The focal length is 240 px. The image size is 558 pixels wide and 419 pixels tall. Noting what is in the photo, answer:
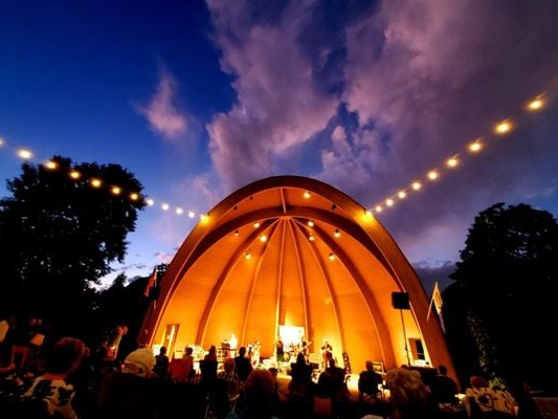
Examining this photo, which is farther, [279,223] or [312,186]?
[279,223]

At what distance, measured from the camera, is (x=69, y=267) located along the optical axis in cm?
1437

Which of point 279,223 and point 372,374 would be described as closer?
point 372,374

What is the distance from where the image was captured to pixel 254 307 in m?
16.0

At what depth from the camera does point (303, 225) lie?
15.0 meters

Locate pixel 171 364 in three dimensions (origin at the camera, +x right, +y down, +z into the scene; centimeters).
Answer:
(-322, 461, 705)

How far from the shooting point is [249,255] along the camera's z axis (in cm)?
1515

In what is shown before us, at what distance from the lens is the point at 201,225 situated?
13483 mm

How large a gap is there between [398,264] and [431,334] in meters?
2.91

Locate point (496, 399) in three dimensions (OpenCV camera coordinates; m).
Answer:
(3.78, 3.32, 4.40)

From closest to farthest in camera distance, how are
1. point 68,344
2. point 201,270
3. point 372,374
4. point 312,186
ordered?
1. point 68,344
2. point 372,374
3. point 312,186
4. point 201,270

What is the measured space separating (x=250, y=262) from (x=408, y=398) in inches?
576

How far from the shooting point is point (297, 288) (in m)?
16.4

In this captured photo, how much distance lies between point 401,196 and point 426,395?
6329 millimetres

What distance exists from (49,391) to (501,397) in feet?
21.5

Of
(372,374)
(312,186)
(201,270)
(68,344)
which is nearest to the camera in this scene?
(68,344)

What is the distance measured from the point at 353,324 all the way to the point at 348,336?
79 centimetres

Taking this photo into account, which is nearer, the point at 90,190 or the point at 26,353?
the point at 26,353

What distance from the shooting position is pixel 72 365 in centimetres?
212

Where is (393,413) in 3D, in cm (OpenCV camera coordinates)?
(90, 161, 196)

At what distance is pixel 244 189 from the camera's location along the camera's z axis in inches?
509

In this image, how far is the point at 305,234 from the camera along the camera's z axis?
1547cm

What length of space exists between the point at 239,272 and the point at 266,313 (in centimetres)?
329
